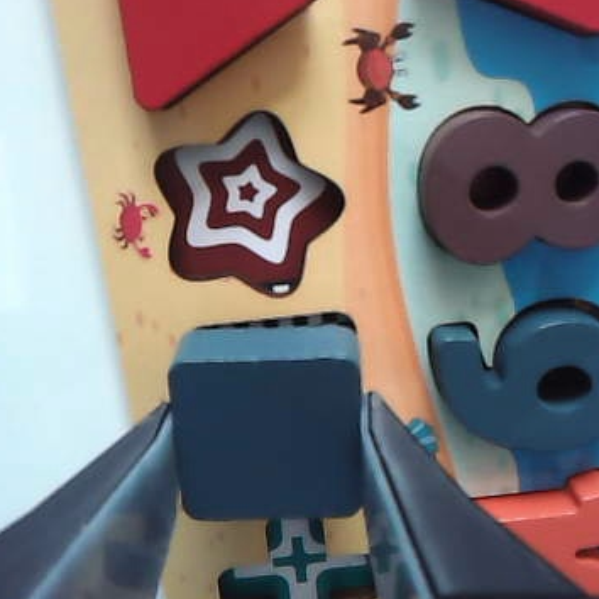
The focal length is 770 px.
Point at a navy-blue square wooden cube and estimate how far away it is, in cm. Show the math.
Position in the image: (264, 398)
Edge pixels: (263, 326), (269, 518)
Apparent span = sqrt((269 - 263)**2 + (518 - 326)**2) = 192 px
Physical span ~ 2.9 cm
Distance = focal length * physical span / apparent span = 770 * 2.9 / 192 = 11.6 cm
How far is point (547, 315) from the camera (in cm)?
15.0
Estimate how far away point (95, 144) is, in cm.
14.1
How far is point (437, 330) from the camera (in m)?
0.151
